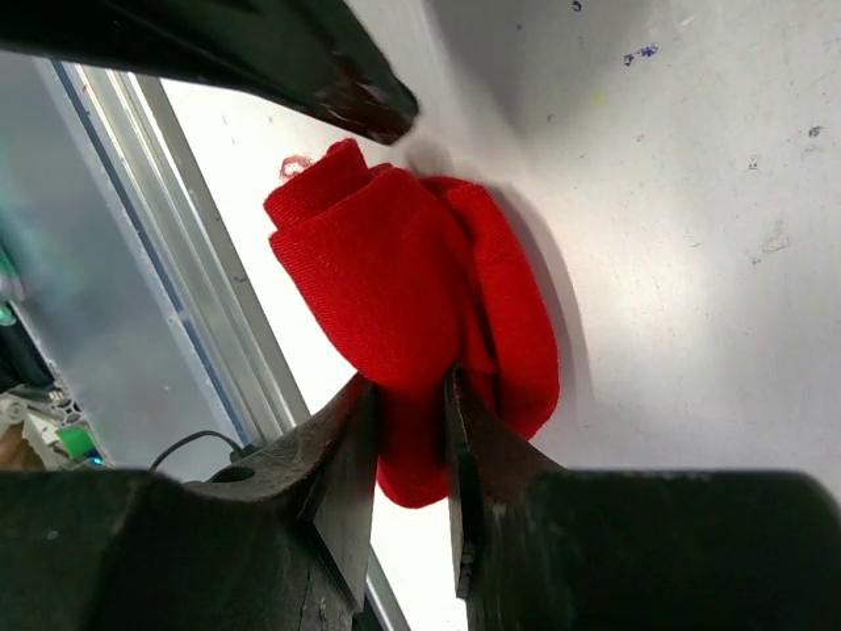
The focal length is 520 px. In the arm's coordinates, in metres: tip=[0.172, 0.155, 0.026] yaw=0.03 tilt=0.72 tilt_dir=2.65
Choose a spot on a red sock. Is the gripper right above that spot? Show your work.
Red sock: pixel (408, 283)
Spot straight below the gripper: (455, 344)
Gap right in the picture: about 0.007 m (measured in the arm's xy plane; from this camera angle, the point appears left of the landing spot)
Gap up in the picture: about 0.036 m
Picture right, in the arm's axes = (cos(yaw), sin(yaw)) = (cos(0.03), sin(0.03)) = (1.000, 0.030)
Picture up, in the arm's axes = (-sin(yaw), cos(yaw)) = (-0.030, 1.000)
Move = gap right * picture right + gap up * picture up = 0.007 * (1.000, 0.030) + 0.036 * (-0.030, 1.000) = (0.006, 0.036) m
New position = tip + move = (0.172, 0.155) + (0.006, 0.036) = (0.178, 0.191) m
Distance to move = sqrt(0.006^2 + 0.036^2) = 0.036 m
Lined up (within 0.02 m)? 0.036 >= 0.02, so no
